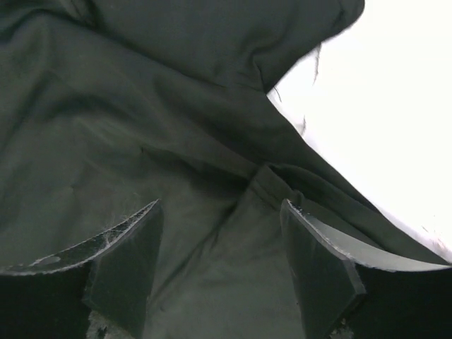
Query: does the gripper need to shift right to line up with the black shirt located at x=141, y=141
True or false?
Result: False
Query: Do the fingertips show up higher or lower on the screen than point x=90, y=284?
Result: Higher
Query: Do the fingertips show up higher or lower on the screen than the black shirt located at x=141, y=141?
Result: Lower
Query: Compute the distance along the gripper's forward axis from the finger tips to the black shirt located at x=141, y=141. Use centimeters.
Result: Approximately 6.2 centimeters
